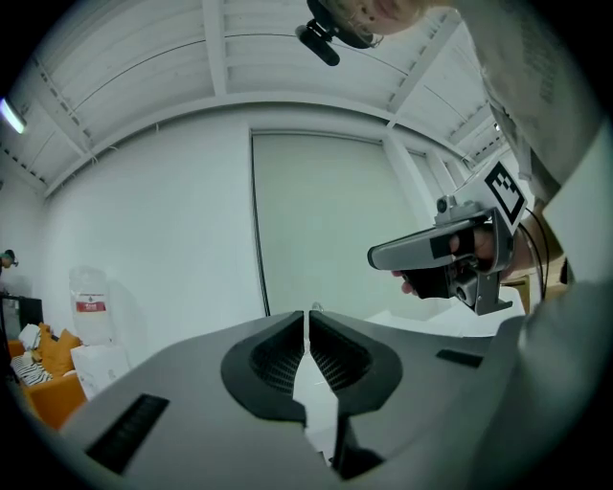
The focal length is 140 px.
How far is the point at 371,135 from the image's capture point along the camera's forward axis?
1.321 m

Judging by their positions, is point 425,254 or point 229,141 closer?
point 425,254

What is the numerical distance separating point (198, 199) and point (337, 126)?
1399mm

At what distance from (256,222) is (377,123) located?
5.686 feet

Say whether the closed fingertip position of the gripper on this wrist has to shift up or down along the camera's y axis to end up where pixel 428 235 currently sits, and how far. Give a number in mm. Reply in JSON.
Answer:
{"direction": "up", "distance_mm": 62}

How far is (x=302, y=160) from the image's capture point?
3.683 ft

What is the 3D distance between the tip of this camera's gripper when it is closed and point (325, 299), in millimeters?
854

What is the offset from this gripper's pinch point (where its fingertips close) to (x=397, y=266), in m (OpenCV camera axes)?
(0.085, -0.031, 0.021)

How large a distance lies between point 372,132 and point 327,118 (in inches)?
22.45

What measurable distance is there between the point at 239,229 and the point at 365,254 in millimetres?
871

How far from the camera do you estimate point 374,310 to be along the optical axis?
0.952 meters

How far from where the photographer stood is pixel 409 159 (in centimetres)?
127.0

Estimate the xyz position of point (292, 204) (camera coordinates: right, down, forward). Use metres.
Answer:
(-0.097, -0.292, 1.009)

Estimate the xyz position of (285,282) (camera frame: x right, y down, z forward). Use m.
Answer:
(-0.126, 0.237, 0.877)

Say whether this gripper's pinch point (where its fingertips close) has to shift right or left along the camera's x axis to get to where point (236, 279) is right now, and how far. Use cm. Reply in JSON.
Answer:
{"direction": "left", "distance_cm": 36.2}

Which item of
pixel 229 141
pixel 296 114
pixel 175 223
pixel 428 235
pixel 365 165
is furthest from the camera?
pixel 365 165

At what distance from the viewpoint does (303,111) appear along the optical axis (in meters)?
1.059

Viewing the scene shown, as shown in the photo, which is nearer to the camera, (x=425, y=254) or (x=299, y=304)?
(x=425, y=254)

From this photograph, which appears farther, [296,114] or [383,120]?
[383,120]

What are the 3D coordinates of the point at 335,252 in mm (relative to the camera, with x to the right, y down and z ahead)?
(206, 51, 991)

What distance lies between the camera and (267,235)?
0.922 metres

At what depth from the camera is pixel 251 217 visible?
801 mm

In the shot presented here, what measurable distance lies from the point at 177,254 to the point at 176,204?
31.7 cm

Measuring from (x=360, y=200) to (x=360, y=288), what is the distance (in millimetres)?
714

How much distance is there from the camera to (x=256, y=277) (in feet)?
2.341

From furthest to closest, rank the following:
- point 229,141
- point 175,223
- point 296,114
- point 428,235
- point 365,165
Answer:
point 365,165
point 296,114
point 229,141
point 175,223
point 428,235

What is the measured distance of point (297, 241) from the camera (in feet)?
3.128
